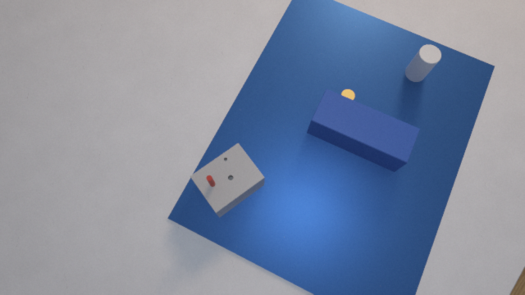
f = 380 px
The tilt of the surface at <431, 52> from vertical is 90°.
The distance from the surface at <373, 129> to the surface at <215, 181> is 260 millimetres.
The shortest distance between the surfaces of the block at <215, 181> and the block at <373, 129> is 114 millimetres.
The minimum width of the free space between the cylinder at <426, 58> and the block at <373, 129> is 113 millimetres.
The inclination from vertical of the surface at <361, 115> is 90°.
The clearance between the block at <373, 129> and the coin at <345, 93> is 23 millimetres.
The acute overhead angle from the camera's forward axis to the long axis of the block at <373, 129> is 66°.
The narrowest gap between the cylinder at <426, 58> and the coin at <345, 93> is 104 millimetres.
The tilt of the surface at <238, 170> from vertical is 90°.
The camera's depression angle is 72°.
